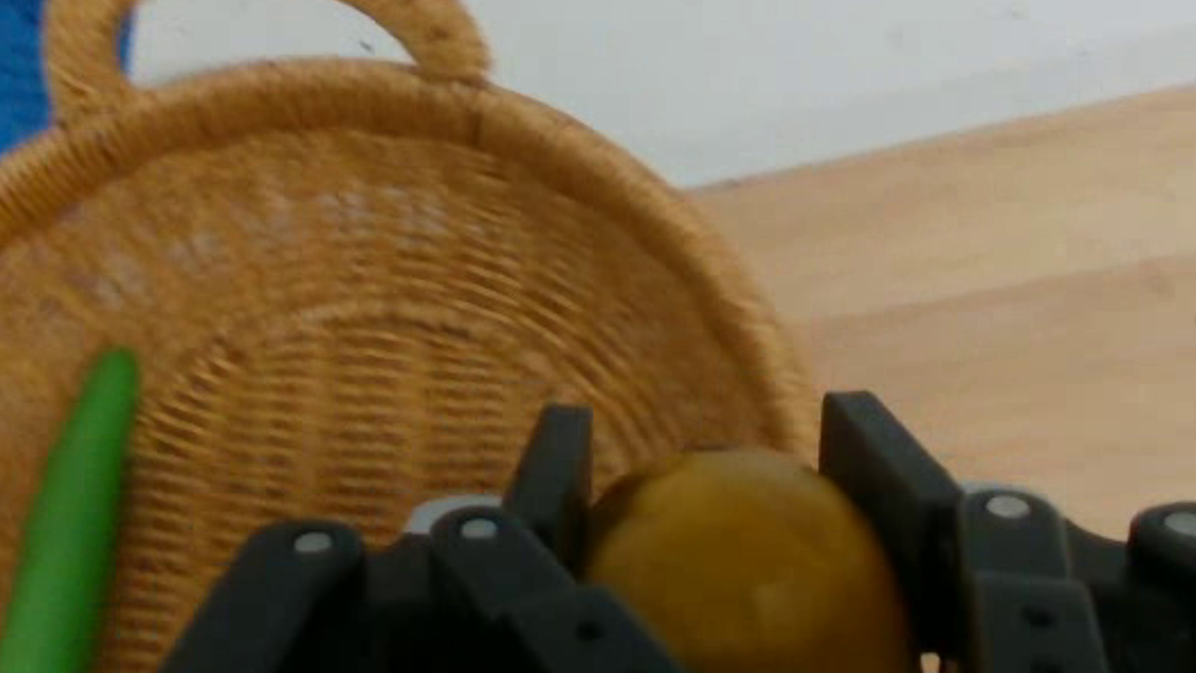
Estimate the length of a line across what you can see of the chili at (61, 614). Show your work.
Real size ~ 2.4 cm
Opposite edges: (13, 599), (102, 627)
Size in pixels = sqrt((102 - 13)**2 + (627 - 599)**2) = 93 px
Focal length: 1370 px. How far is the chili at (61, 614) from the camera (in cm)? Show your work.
Distance = focal length * real size / size in pixels = 1370 * 2.4 / 93 = 35.4 cm
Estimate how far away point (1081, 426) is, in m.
0.338
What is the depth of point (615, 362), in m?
0.355
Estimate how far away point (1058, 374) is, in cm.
34.3
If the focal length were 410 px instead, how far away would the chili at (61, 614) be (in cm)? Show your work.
Distance = focal length * real size / size in pixels = 410 * 2.4 / 93 = 10.6 cm
